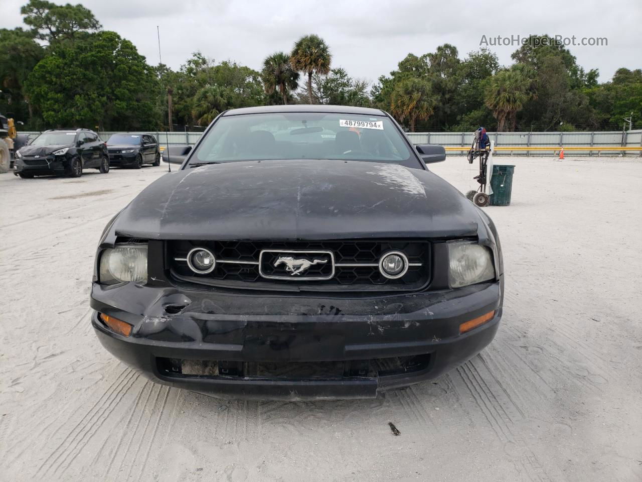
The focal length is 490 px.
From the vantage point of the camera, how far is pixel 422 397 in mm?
2475

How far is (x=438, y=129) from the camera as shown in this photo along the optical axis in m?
51.7

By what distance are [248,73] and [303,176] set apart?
213 feet

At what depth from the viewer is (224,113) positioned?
3.93 meters

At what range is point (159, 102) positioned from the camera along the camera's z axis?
2121 inches

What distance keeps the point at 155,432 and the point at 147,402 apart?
0.28m

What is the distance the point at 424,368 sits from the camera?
2053 millimetres

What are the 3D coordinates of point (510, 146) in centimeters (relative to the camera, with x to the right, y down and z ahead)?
(1315, -655, 3416)

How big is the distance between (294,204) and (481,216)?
944mm

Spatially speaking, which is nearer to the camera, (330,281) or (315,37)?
(330,281)

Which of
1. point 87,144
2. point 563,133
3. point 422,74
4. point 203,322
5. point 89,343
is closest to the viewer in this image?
point 203,322

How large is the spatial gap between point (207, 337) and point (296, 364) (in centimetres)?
38

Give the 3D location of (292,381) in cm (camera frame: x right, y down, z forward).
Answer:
(-11, 55, 194)

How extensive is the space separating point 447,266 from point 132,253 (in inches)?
53.3

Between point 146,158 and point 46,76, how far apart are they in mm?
27818

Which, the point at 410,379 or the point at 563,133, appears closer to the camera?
the point at 410,379

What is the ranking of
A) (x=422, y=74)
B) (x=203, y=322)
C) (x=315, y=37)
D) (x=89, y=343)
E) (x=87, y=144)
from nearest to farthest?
1. (x=203, y=322)
2. (x=89, y=343)
3. (x=87, y=144)
4. (x=315, y=37)
5. (x=422, y=74)

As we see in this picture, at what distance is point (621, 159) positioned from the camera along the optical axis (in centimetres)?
2878

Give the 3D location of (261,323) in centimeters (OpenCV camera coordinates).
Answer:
(-23, 31, 187)

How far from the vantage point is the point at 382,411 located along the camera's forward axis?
234 cm

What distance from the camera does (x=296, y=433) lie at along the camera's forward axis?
7.06 feet

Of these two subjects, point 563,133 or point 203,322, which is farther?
point 563,133

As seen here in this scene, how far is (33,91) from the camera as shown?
4191 centimetres
